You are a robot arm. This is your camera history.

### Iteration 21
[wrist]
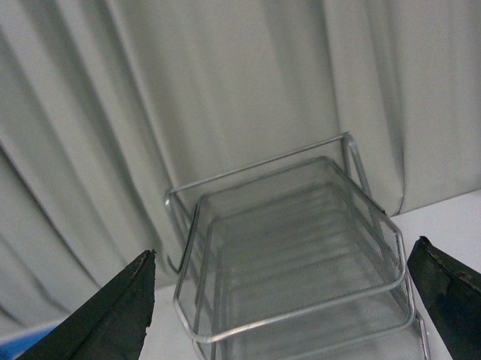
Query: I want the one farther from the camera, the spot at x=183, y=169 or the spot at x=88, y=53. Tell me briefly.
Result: The spot at x=183, y=169 is further.
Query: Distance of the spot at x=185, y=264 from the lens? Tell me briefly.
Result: 423 mm from the camera.

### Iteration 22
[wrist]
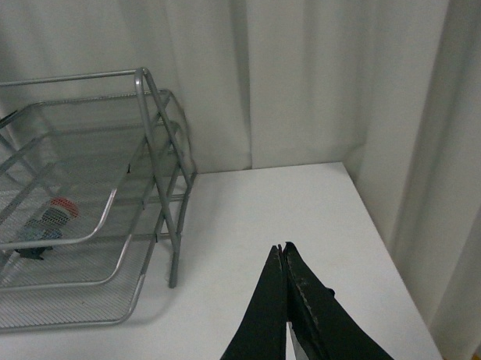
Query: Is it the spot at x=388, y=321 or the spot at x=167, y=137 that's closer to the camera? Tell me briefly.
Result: Going with the spot at x=388, y=321.
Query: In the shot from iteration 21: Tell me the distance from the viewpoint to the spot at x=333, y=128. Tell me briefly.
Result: Roughly 587 mm from the viewpoint.
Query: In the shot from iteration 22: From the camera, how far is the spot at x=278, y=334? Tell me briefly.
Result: Close to 62 mm.
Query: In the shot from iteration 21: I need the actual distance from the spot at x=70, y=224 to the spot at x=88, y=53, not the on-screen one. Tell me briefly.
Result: 335 mm
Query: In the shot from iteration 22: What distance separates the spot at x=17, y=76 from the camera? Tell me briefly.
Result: It's roughly 532 mm from the lens.
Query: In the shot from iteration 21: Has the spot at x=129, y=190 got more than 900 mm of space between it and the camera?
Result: nope
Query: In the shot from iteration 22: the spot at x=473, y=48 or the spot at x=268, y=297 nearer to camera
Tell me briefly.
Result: The spot at x=268, y=297 is nearer the lens.
